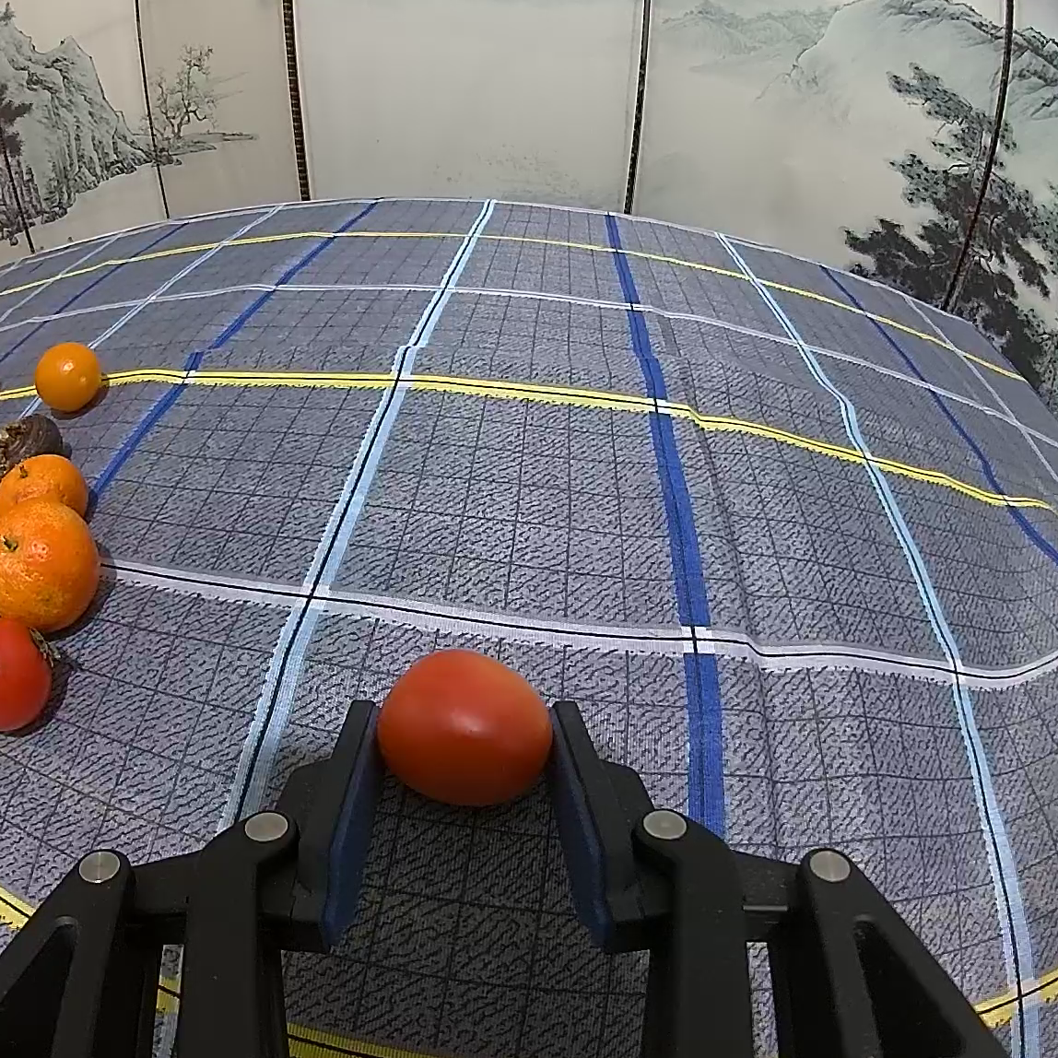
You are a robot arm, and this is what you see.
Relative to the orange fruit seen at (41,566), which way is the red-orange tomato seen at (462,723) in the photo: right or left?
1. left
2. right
2.
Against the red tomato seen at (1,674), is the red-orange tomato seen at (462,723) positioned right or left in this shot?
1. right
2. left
1.
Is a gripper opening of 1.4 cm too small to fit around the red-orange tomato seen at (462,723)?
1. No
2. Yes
2.
